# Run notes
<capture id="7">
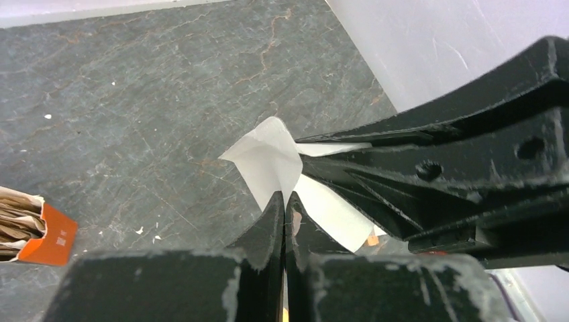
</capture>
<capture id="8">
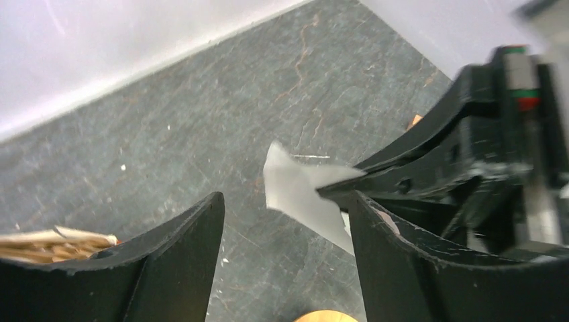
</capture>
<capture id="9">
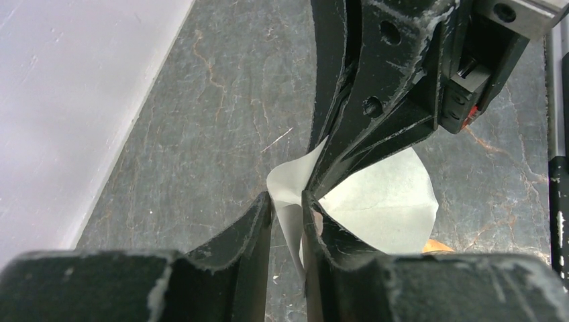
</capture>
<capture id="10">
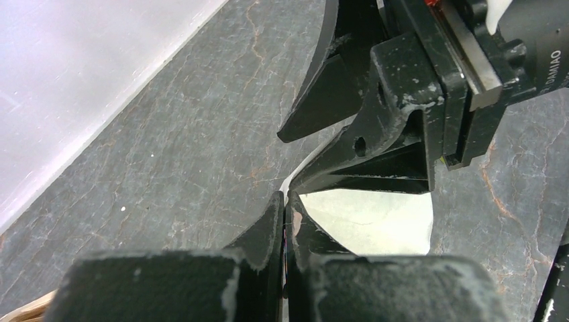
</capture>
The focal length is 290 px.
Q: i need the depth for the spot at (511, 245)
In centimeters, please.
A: 37.6
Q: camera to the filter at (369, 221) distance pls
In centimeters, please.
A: 16.9
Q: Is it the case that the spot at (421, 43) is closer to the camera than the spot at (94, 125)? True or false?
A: true
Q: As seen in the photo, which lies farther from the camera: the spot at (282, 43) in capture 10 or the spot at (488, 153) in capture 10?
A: spot at (282, 43) in capture 10
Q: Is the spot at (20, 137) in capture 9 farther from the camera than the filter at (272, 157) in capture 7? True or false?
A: true
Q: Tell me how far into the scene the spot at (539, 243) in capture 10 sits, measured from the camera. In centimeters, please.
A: 37.3
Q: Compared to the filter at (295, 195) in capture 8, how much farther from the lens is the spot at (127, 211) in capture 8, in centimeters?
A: 25.2
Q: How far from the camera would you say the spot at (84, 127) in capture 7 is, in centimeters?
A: 41.2
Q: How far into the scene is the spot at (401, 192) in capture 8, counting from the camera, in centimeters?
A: 13.4
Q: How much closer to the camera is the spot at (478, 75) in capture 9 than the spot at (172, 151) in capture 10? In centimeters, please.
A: 38.9
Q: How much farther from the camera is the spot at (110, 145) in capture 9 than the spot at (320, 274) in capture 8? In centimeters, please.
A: 13.8
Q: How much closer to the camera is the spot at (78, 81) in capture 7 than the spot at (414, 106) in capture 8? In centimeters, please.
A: 15.2
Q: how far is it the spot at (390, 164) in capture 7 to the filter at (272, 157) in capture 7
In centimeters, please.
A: 5.7
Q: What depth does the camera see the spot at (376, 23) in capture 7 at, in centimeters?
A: 69.8
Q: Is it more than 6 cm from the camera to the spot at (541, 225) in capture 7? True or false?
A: true
